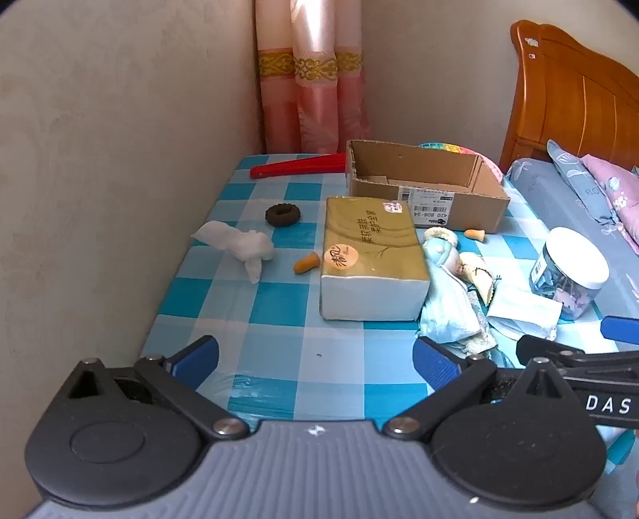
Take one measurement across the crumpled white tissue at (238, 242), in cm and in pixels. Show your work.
Real span: about 7.7 cm
Opposite edges: (210, 220), (262, 261)
Apparent span = sqrt((262 - 210)^2 + (261 - 220)^2) = 66 px
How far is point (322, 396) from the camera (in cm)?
22.9
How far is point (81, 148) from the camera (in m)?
0.16
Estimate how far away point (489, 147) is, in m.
1.12
